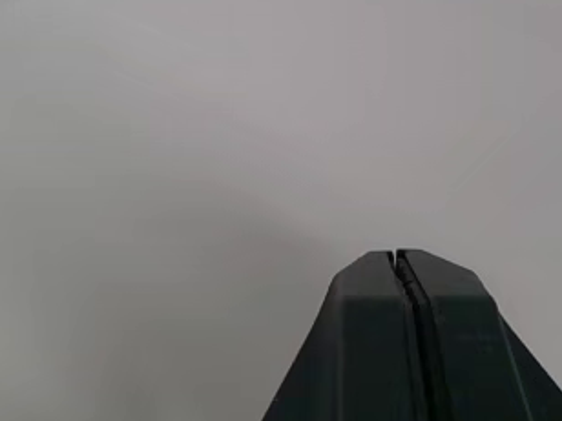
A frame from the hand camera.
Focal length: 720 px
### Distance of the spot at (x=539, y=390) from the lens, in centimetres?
about 6.5 centimetres

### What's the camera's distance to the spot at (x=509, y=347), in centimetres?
about 6.8 centimetres

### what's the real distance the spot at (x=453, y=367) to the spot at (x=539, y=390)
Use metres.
about 0.008 metres

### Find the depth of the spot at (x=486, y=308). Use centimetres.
about 7.2 centimetres

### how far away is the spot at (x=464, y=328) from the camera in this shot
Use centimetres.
about 6.9 centimetres

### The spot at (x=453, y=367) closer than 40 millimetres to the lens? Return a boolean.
false

